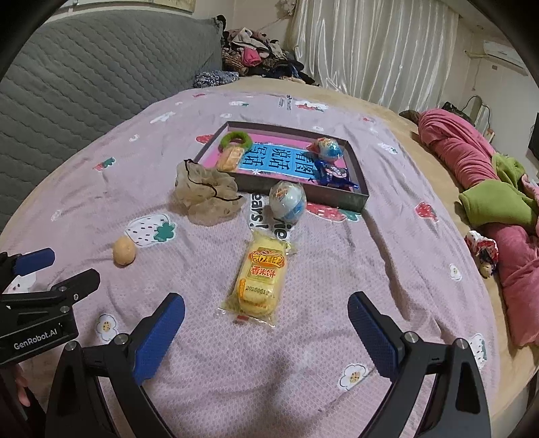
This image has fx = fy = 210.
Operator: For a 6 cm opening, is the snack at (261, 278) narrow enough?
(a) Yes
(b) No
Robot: a
